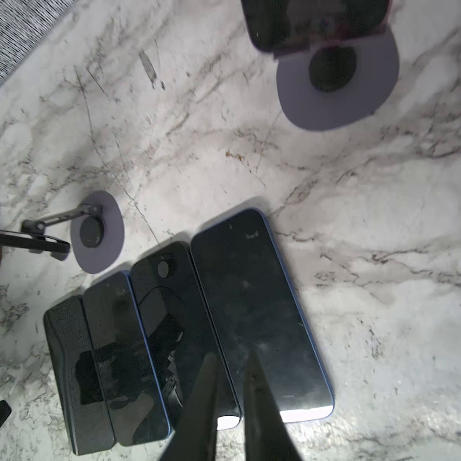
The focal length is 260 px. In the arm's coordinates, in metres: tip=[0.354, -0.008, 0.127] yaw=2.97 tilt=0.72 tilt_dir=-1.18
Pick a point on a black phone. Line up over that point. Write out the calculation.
Black phone: pixel (257, 315)
Spot straight below the gripper: (282, 311)
Error right in the picture ≈ -0.019 m
Error up in the picture ≈ -0.004 m
Picture right, in the arm's axes = (cos(yaw), sin(yaw)) = (cos(2.97), sin(2.97)) = (-0.985, 0.171)
Picture up, in the arm's axes = (-sin(yaw), cos(yaw)) = (-0.171, -0.985)
Move = error right × picture right + error up × picture up = -0.019 × (-0.985, 0.171) + (-0.004) × (-0.171, -0.985) = (0.019, 0.001) m
Goal = tip + move = (0.354, -0.008) + (0.019, 0.001) = (0.373, -0.007) m
Distance to move = √(0.019² + 0.001²) = 0.019 m
Lined up before the move (within 0.02 m)? 0.019 < 0.02, so yes
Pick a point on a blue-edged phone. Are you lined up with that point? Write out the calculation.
Blue-edged phone: pixel (130, 385)
Spot straight below the gripper: (282, 311)
Error right in the picture ≈ -0.147 m
Error up in the picture ≈ -0.075 m
Picture right, in the arm's axes = (cos(yaw), sin(yaw)) = (cos(2.97), sin(2.97)) = (-0.985, 0.171)
Picture up, in the arm's axes = (-sin(yaw), cos(yaw)) = (-0.171, -0.985)
Move = error right × picture right + error up × picture up = -0.147 × (-0.985, 0.171) + (-0.075) × (-0.171, -0.985) = (0.158, 0.049) m
Goal = tip + move = (0.354, -0.008) + (0.158, 0.049) = (0.512, 0.041) m
Distance to move = √(0.158² + 0.049²) = 0.165 m
Lined up (within 0.02 m)? 0.165 ≥ 0.02, so no
